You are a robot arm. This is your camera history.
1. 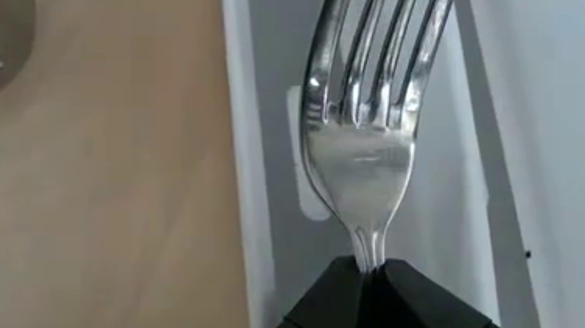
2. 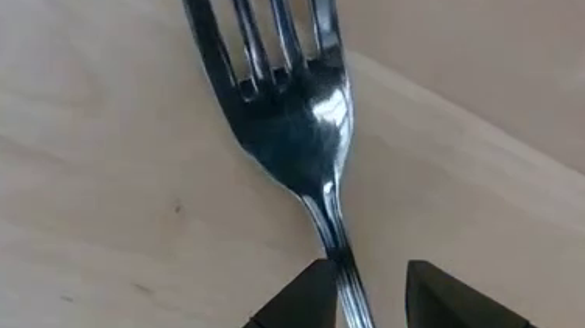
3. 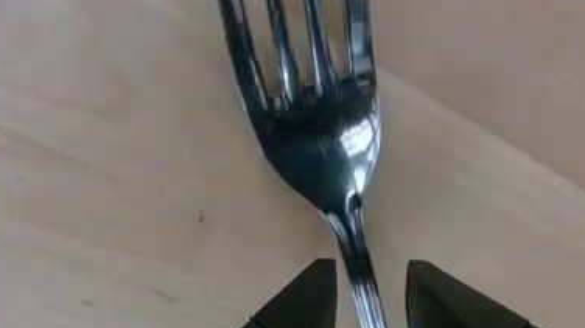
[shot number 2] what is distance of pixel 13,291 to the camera 11 centimeters
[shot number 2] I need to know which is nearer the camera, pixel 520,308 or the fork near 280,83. the fork near 280,83
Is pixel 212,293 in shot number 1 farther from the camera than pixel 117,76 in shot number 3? yes
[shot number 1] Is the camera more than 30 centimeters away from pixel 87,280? no
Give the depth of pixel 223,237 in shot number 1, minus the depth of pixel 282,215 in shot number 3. 3 centimeters
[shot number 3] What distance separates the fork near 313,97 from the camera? 10 centimeters
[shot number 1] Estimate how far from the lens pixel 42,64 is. 14 centimeters
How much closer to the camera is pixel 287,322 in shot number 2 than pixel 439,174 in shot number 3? 4 centimeters
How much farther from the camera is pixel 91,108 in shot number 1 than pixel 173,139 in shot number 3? 3 centimeters
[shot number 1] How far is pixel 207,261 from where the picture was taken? 14 centimeters
